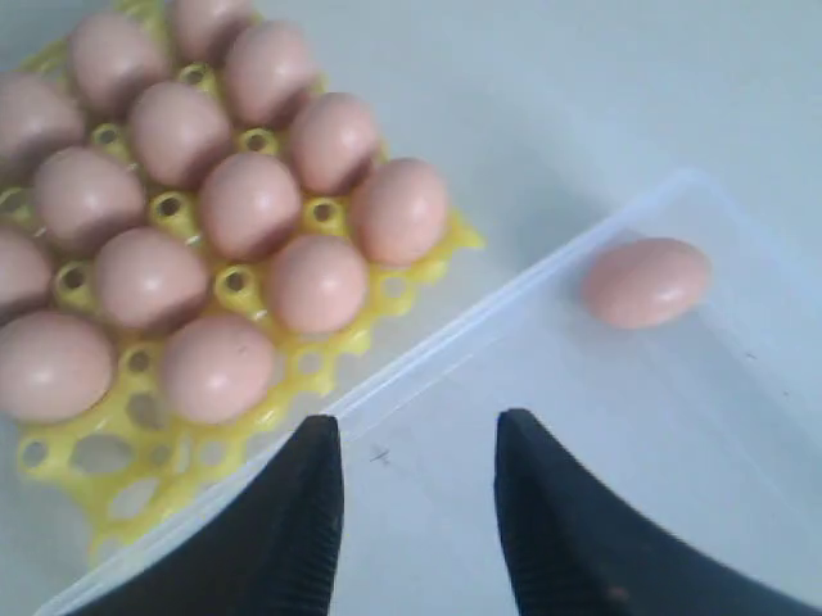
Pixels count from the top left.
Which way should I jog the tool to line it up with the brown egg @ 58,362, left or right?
left
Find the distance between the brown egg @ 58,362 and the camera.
24.3 centimetres
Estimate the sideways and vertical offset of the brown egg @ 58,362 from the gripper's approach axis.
left 13.4 centimetres / down 4.0 centimetres
